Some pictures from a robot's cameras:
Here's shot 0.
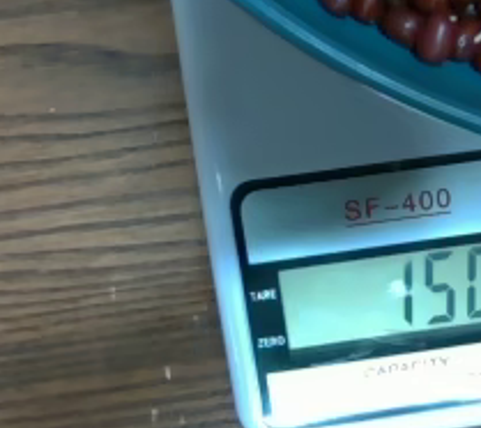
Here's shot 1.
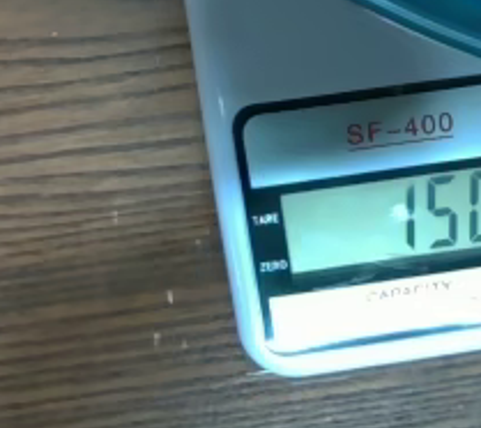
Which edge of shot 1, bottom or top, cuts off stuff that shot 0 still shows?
Top
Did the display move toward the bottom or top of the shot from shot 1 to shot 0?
Bottom
